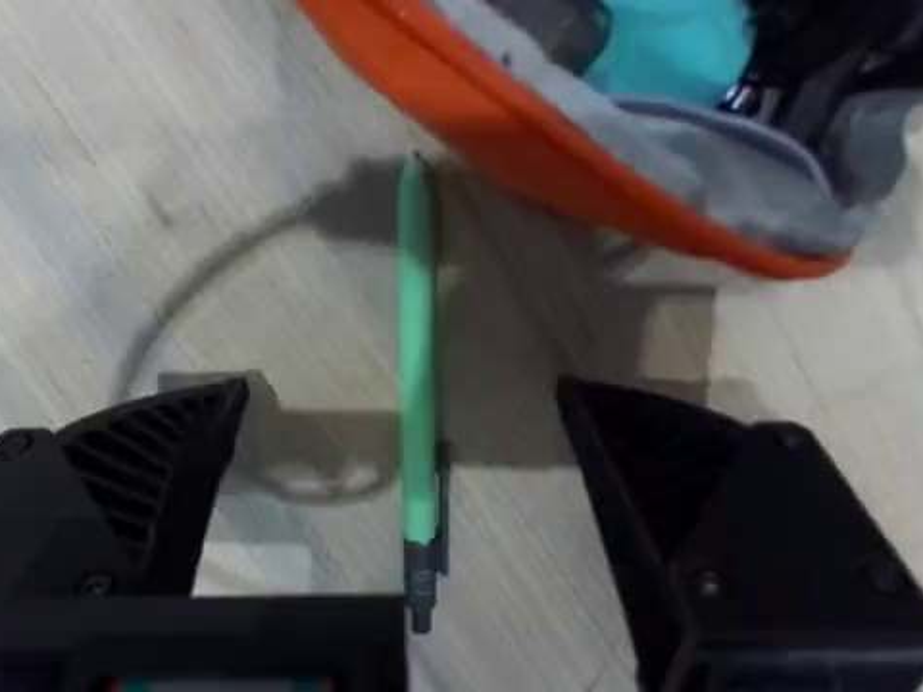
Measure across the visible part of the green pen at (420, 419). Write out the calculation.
Actual size: about 14.6 cm
Edge pixels: (412, 154), (427, 631)
Apparent size = sqrt((427 - 412)^2 + (631 - 154)^2) = 477 px
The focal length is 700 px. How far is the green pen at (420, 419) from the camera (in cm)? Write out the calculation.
Distance from the camera = focal length * actual size / apparent size = 700 * 14.6 / 477 = 21.4 cm
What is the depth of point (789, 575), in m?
0.110
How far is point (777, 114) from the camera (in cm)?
15.8
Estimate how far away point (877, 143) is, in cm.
14.5
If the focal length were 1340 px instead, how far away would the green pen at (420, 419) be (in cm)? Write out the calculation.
Distance from the camera = focal length * actual size / apparent size = 1340 * 14.6 / 477 = 41.0 cm
